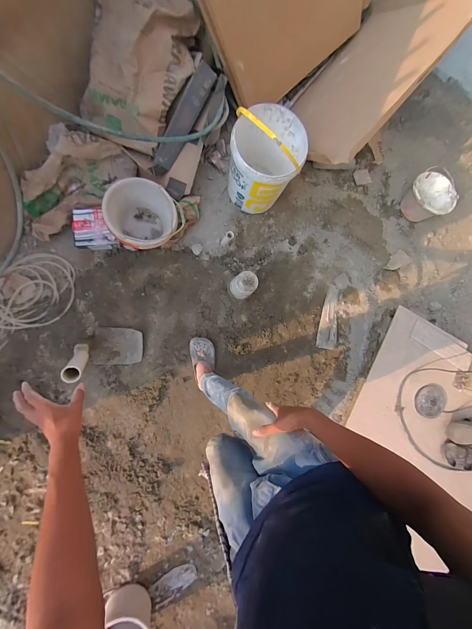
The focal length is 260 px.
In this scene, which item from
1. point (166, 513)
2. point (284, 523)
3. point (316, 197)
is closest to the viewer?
point (284, 523)

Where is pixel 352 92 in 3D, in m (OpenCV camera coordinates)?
(0.503, -0.955, 1.134)

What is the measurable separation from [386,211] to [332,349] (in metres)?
0.81

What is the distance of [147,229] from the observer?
1.25 m

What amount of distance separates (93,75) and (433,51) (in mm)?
1190

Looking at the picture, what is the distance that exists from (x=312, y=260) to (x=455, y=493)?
137.4cm

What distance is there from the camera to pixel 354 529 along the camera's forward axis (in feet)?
1.35

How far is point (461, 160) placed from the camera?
145.9 cm

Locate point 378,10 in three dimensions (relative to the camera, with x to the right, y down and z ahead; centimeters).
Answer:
(60.2, -129.1, 111.8)

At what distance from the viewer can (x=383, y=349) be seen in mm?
1268

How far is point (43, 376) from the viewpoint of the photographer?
117.7 centimetres

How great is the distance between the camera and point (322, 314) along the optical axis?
1371 millimetres

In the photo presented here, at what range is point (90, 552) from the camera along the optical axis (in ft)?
1.24

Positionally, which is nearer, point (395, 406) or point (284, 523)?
point (284, 523)

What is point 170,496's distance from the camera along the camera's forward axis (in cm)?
122.8

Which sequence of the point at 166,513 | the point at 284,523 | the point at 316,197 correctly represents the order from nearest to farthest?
the point at 284,523 < the point at 166,513 < the point at 316,197

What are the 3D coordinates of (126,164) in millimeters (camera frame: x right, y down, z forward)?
(-503, -690, 1215)

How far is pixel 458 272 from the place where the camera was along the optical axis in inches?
57.06

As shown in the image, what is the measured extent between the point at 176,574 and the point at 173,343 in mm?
1065

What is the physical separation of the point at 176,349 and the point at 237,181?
0.81 meters

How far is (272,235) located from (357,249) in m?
0.47

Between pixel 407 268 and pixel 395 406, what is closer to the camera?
pixel 395 406
